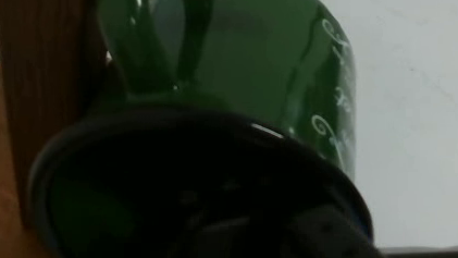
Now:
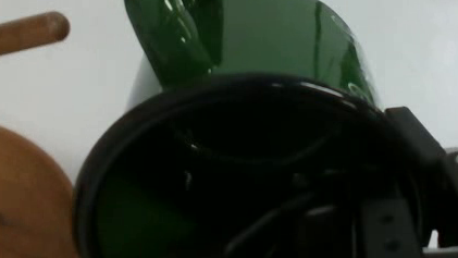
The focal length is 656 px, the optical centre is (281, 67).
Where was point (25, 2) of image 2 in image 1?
out of view
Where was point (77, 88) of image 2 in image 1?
hidden
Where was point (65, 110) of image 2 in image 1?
hidden
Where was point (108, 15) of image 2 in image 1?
out of view
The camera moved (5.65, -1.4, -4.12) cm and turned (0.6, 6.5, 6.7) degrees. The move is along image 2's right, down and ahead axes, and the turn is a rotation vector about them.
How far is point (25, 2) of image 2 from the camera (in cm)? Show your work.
In image 1: out of view, so can't triangulate
Depth ≈ 42.9 cm
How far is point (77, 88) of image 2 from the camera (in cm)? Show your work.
In image 1: hidden, so can't triangulate
Depth ≈ 39.3 cm
